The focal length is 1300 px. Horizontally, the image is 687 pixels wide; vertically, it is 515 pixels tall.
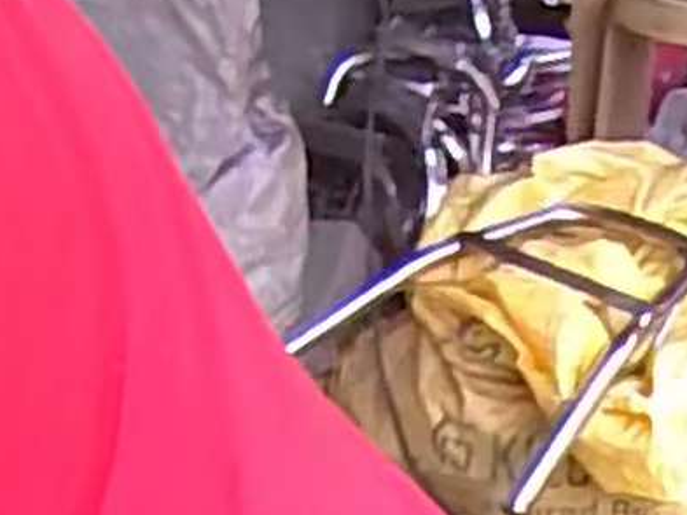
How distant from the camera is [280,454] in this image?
0.834ft

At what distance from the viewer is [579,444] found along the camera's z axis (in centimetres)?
104.8

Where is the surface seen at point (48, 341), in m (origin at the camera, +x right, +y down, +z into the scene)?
(-0.042, 0.012, 0.199)

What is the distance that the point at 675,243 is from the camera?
124.7 cm

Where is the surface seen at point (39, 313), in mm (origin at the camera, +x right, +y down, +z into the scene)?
(-42, 8, 196)

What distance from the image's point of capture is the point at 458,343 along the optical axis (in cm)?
120.4

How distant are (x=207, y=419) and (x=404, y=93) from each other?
154.0 centimetres

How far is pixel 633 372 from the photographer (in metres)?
1.093

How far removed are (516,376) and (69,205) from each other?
96.8 cm

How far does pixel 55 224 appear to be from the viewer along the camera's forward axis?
19.8 cm

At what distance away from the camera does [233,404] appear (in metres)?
0.241

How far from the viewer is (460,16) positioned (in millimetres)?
2069

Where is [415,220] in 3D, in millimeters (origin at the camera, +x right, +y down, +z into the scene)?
(94, -47, 1710)

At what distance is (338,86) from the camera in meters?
1.755
